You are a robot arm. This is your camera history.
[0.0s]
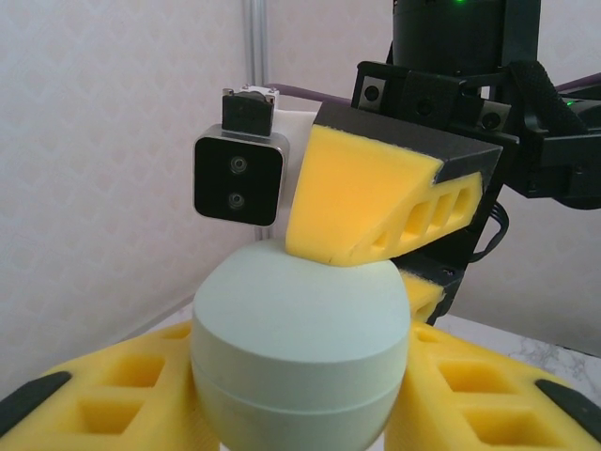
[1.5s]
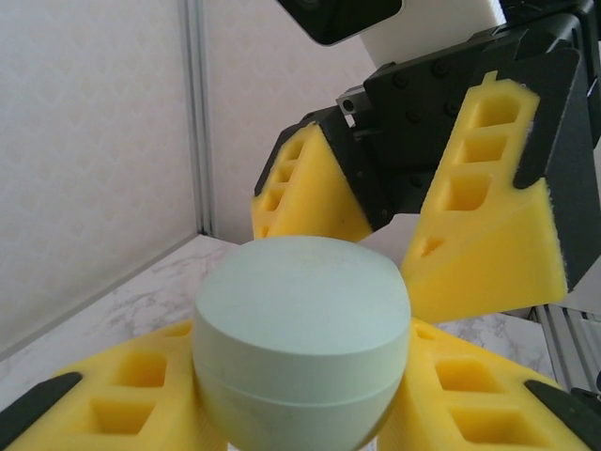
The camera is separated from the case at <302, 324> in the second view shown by 62 millimetres.
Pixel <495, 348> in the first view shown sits 593 millimetres from the camera.
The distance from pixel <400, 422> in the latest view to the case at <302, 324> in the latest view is 27 millimetres.
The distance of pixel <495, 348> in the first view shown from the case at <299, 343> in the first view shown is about 649 millimetres.
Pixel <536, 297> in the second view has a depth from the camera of 86 millimetres.
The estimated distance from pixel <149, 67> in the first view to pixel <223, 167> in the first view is 511 millimetres.
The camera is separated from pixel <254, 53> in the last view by 717 millimetres.
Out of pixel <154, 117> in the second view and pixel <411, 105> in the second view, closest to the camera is pixel <411, 105> in the second view.
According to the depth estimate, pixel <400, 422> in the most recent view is 67 millimetres from the camera.
